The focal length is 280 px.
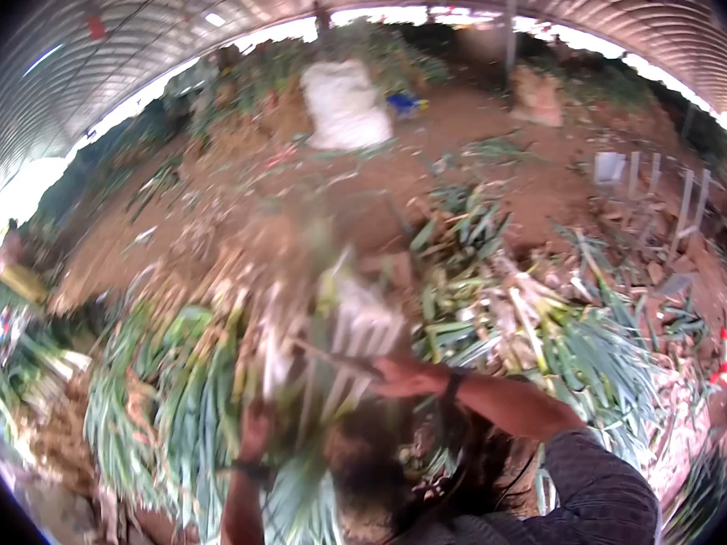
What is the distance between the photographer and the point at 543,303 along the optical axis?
807mm

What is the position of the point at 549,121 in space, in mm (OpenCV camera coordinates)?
(1581, -1273, 1721)

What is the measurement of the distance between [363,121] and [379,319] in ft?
5.159

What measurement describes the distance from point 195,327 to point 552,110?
9.544 feet

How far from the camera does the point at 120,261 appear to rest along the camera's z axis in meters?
1.579

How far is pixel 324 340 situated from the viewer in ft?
2.280

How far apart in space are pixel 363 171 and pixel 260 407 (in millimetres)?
1406

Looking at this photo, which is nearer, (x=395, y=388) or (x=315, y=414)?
(x=395, y=388)

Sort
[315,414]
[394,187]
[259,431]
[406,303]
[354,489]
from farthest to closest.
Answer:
[394,187] → [406,303] → [315,414] → [259,431] → [354,489]

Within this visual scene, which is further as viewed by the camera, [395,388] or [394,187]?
[394,187]

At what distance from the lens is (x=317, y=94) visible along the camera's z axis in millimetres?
1432

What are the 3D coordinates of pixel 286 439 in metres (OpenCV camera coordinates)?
(-0.186, 0.402, 0.567)

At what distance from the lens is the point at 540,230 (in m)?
1.189

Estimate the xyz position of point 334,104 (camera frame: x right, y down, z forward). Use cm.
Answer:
(-18.1, -100.1, 144.2)

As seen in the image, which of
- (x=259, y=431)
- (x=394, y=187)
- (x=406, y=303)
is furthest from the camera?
(x=394, y=187)

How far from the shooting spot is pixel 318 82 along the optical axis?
136.6cm

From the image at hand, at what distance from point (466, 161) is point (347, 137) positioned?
0.805m

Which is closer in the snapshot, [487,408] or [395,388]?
[487,408]

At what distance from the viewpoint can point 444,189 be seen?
1402 mm

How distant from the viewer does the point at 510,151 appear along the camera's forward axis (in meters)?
1.621

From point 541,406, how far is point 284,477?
0.498 m

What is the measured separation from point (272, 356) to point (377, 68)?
2314 mm

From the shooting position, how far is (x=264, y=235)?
0.883 m
